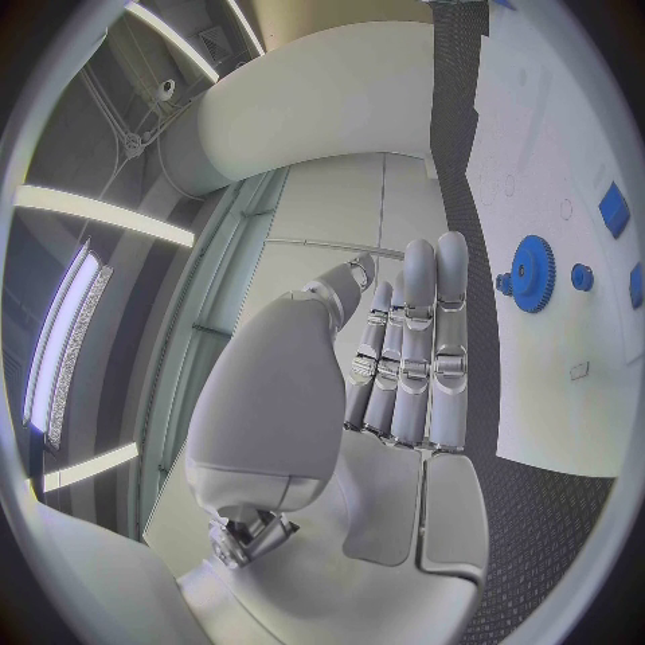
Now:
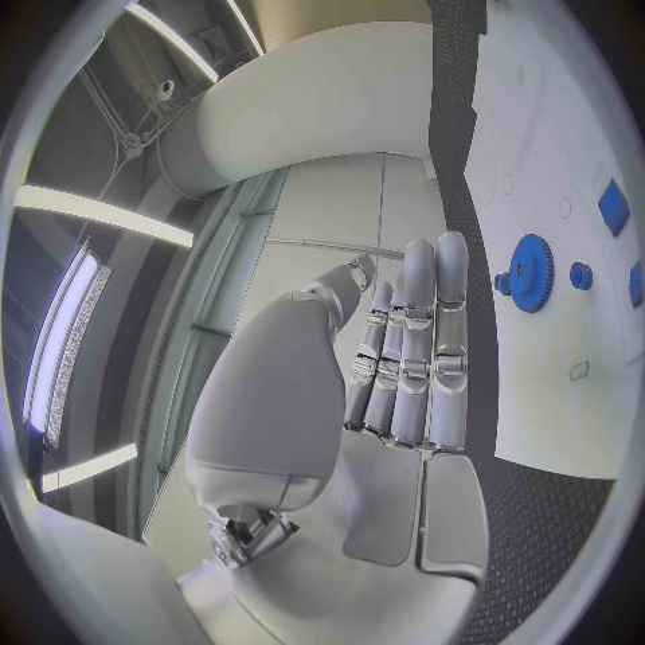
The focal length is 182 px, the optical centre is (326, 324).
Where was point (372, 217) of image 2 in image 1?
[373, 216]
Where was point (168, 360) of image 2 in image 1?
[169, 360]
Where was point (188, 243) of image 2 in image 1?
[189, 243]
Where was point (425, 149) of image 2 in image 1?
[426, 150]
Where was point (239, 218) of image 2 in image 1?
[240, 218]
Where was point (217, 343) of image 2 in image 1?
[217, 343]
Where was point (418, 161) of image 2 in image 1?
[419, 162]
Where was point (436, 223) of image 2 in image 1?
[437, 223]
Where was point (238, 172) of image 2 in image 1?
[239, 172]
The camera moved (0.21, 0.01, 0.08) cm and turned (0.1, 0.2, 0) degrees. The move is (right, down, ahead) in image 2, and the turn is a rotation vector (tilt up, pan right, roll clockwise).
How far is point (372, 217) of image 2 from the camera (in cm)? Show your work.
In image 1: (373, 216)
Lens distortion: too large to triangulate
Depth by eye ≈ 125.2 cm
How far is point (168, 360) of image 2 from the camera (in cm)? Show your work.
In image 1: (169, 360)
Lens distortion: too large to triangulate
Depth by eye ≈ 119.5 cm
